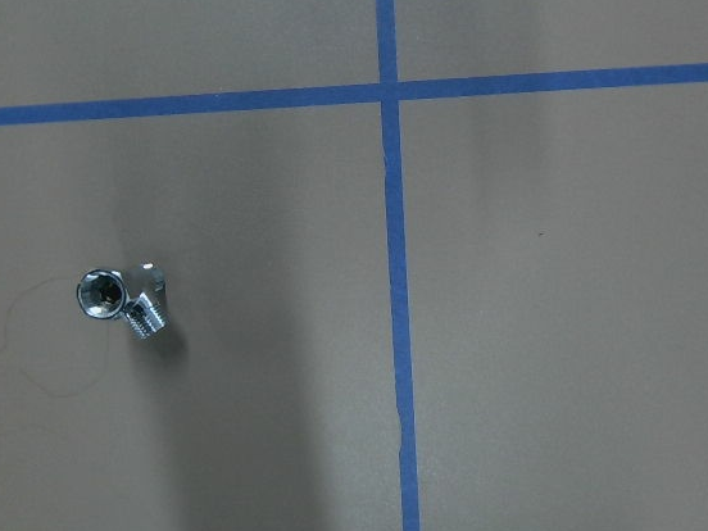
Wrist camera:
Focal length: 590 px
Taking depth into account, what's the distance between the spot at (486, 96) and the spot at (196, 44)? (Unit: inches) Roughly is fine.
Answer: Close to 6 in.
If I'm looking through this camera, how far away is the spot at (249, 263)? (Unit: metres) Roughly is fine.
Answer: Looks like 0.34 m.
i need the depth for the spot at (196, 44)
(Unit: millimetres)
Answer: Approximately 334 mm.
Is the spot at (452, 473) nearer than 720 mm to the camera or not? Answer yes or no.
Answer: yes
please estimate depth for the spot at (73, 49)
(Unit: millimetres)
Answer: Somewhere near 337 mm.
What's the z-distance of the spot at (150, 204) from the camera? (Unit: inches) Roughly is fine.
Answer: Close to 13 in.
